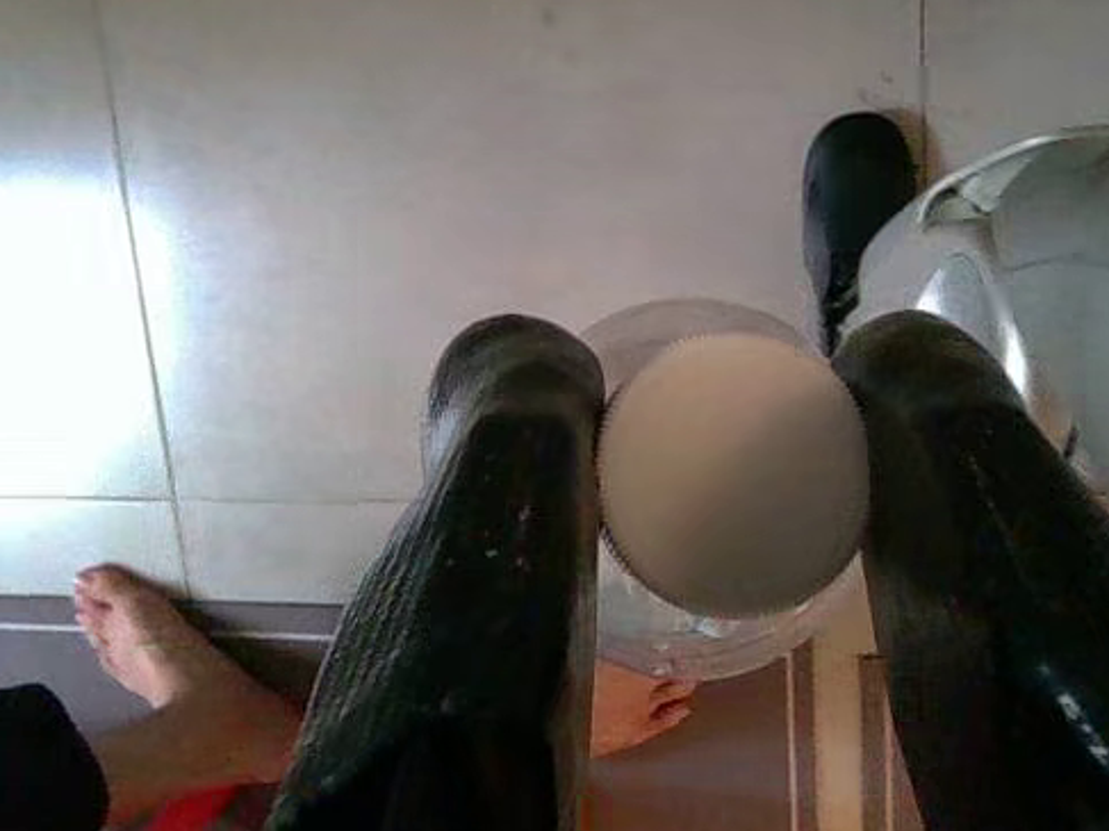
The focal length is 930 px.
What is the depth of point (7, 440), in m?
0.781
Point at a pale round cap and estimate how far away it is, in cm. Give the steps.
Position in the image: (732, 447)
Endpoints: (734, 335), (734, 615)
Size in pixels = 615 - 335 = 280 px
Physical size ~ 2.6 cm
Depth = focal length * physical size / size in pixels = 930 * 2.6 / 280 = 8.6 cm
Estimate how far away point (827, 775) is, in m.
0.689
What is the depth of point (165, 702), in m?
0.688
